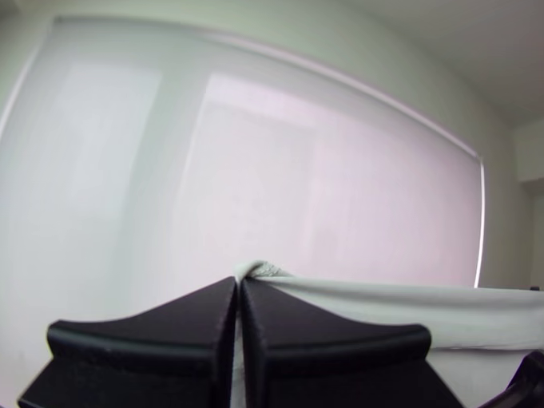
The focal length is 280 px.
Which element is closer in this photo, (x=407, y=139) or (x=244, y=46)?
(x=244, y=46)

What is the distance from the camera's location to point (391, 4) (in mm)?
785

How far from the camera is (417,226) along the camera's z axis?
799mm

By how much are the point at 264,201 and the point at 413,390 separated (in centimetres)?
63.6

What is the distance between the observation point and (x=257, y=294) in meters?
0.080

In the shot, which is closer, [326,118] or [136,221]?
[136,221]

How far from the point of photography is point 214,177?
0.641 metres

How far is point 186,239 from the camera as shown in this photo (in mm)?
611

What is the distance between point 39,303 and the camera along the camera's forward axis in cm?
48.9

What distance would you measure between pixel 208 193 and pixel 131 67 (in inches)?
16.18

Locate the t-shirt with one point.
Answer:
[386,305]

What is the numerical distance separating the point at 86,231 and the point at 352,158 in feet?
2.366

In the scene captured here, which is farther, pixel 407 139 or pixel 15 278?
pixel 407 139

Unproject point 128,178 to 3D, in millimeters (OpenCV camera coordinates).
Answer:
(-334, -62, 584)

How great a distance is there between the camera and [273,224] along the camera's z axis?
26.35 inches

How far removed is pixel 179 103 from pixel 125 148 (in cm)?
17.6

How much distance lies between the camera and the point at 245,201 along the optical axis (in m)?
0.656

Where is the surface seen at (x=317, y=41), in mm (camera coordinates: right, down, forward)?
(160, -523, 770)
